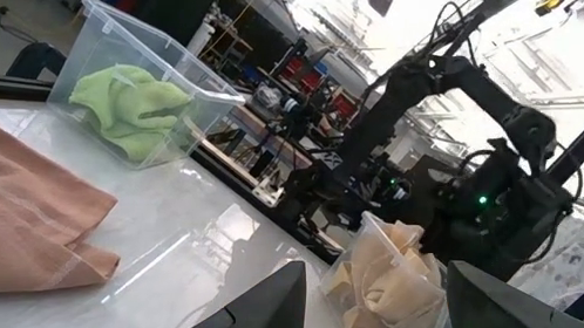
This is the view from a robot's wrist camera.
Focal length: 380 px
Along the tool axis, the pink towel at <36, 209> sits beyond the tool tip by 20.2 centimetres.
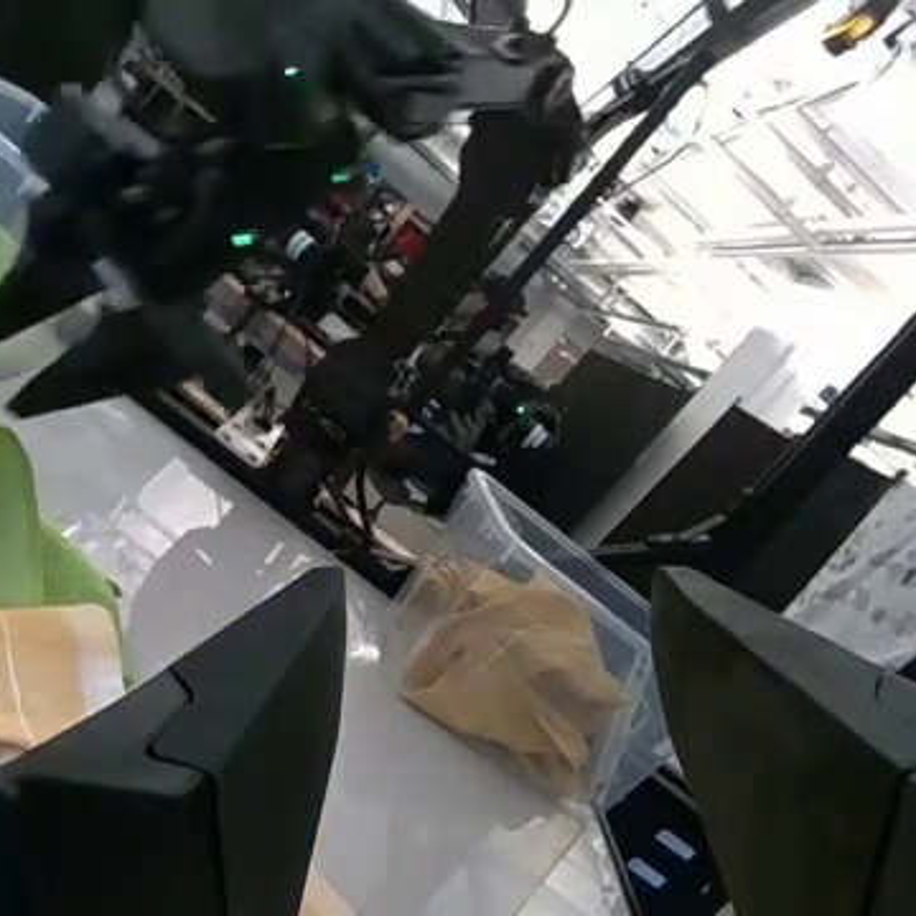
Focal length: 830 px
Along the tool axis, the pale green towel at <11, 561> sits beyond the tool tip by 25.5 centimetres.
